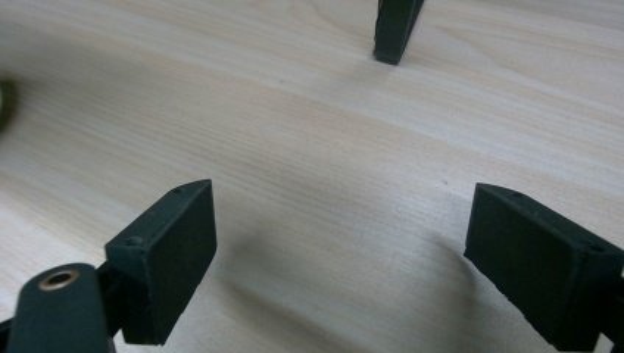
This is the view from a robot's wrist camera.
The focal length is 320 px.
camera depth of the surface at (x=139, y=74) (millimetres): 211
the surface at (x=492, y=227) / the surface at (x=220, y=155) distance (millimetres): 135
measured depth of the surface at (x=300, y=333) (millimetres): 130
